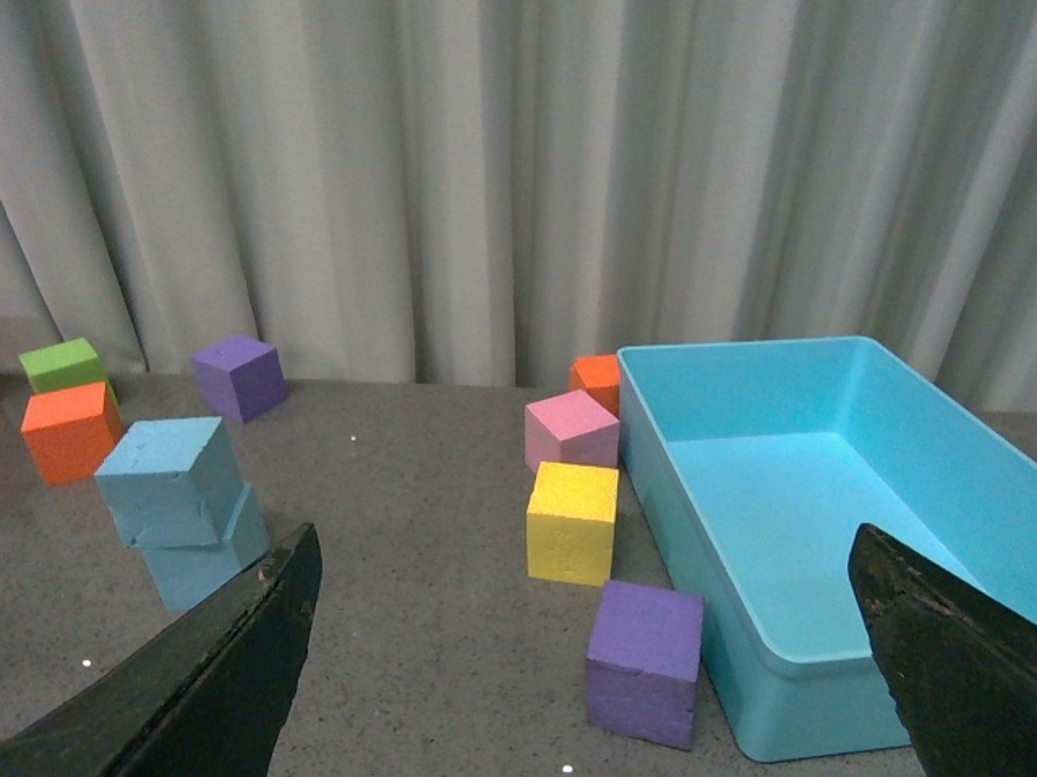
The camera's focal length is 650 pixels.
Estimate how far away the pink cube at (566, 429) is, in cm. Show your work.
Actual size ≈ 7.6 cm
Endpoints: (526, 431), (618, 427)
Size in the image = √((618 - 526)² + (431 - 427)²) = 92 px
Depth = focal length · actual size / size in the image = 650 · 7.6 / 92 = 53.7 cm
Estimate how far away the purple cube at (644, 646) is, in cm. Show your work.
Actual size ≈ 8.0 cm
Endpoints: (635, 737), (650, 587)
Size in the image = √((650 - 635)² + (737 - 587)²) = 151 px
Depth = focal length · actual size / size in the image = 650 · 8.0 / 151 = 34.4 cm
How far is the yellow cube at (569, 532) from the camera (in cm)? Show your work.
Actual size ≈ 8.1 cm
Endpoints: (565, 581), (576, 465)
Size in the image = √((576 - 565)² + (581 - 465)²) = 117 px
Depth = focal length · actual size / size in the image = 650 · 8.1 / 117 = 45.0 cm
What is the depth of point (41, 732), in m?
0.063
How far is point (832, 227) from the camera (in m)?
0.633
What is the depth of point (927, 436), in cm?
49.3
